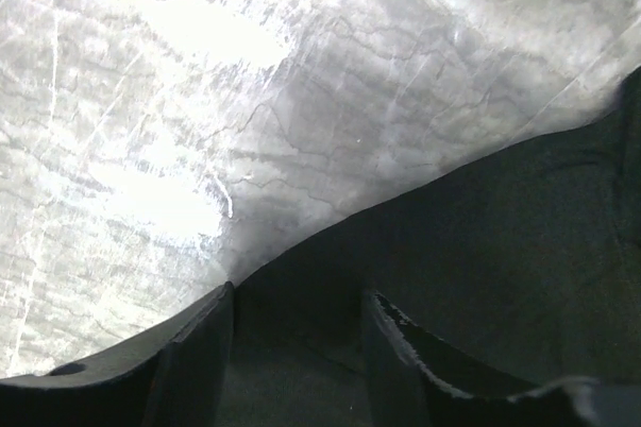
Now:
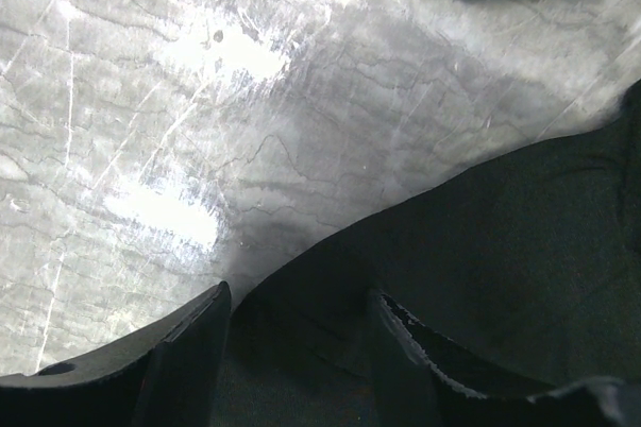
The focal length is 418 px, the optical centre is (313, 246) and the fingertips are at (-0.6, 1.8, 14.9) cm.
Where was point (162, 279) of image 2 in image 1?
[148, 251]
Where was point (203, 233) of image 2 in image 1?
[191, 205]
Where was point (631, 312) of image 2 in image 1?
[624, 304]
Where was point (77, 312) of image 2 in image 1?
[59, 284]
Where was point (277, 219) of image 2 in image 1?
[268, 192]
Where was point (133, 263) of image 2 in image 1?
[118, 234]
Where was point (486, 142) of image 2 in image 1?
[484, 118]
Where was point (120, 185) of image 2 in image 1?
[106, 152]
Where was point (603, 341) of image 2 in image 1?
[595, 331]
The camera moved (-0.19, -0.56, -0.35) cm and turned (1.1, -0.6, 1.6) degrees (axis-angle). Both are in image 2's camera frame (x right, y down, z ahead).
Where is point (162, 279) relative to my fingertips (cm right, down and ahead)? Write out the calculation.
In image 1: (148, 251)
Lens distortion: small
Corrected for the turn = (148, 251) rotated by (-1.1, 0.6, -1.6) degrees = (153, 264)
Disparity in y = 264 - 279 = -15 px
Pixels from centre = 264 - 246 = 18 px
Depth = (focal length · move down - pixels from centre · move ahead) / disparity = (418 · (-0.56) - 18 · (-0.35)) / (-15) = (-234.08 - (-6.3)) / (-15) = -227.78 / (-15) = 15.2 cm
Right of the camera = (x - centre x) · depth / focal length = (162 - 313) · 15.2 / 418 = -5.5 cm
Down from the camera = (y - centre y) · depth / focal length = (279 - 246) · 15.2 / 418 = 1.2 cm
Offset = (right, down, depth) - fingertips = (-5.5, 1.2, 15.2) - (-0.6, 1.8, 14.9) = (-4.9, -0.6, 0.3) cm
Between the fingers? maybe
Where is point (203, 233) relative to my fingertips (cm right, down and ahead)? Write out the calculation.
In image 1: (191, 205)
Lens distortion: small
Corrected for the turn = (191, 205) rotated by (-1.1, 0.6, -1.6) degrees = (195, 217)
Disparity in y = 217 - 233 = -16 px
Pixels from centre = 217 - 246 = -29 px
Depth = (focal length · move down - pixels from centre · move ahead) / disparity = (418 · (-0.56) - (-29) · (-0.35)) / (-16) = (-234.08 - 10.15) / (-16) = -244.23 / (-16) = 15.3 cm
Right of the camera = (x - centre x) · depth / focal length = (203 - 313) · 15.3 / 418 = -4.0 cm
Down from the camera = (y - centre y) · depth / focal length = (233 - 246) · 15.3 / 418 = -0.5 cm
Offset = (right, down, depth) - fingertips = (-4.0, -0.5, 15.3) - (-0.6, 1.8, 14.9) = (-3.4, -2.3, 0.4) cm
Between the fingers? no
